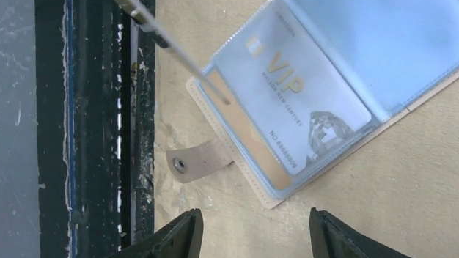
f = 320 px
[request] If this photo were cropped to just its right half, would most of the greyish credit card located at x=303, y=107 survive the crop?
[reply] Yes.
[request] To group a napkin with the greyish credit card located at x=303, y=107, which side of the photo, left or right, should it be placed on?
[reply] Right.
